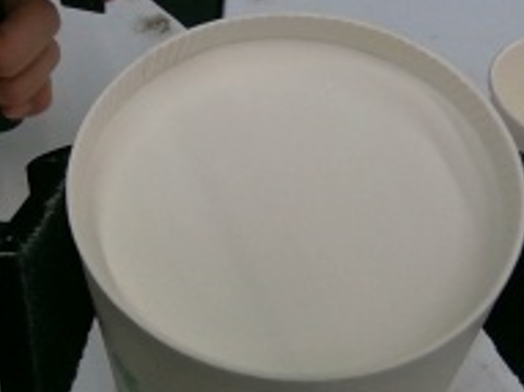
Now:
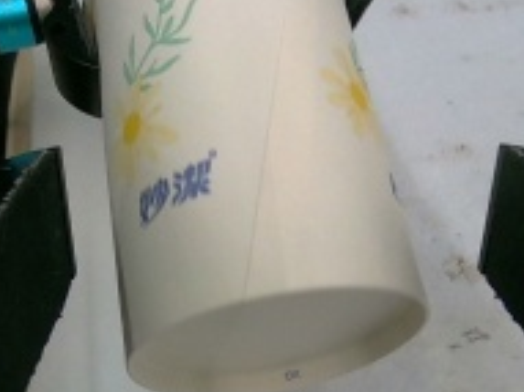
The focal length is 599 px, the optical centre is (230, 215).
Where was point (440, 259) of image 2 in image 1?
hidden
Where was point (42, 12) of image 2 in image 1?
moved
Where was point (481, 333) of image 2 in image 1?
hidden
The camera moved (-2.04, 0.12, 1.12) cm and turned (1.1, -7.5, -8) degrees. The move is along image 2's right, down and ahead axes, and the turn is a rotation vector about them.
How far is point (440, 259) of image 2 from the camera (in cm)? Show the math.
Match in image 1: hidden, so can't triangulate
Depth ≈ 24.4 cm
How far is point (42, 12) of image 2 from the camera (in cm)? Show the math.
Match in image 1: it moved, so can't triangulate
Depth ≈ 12.4 cm
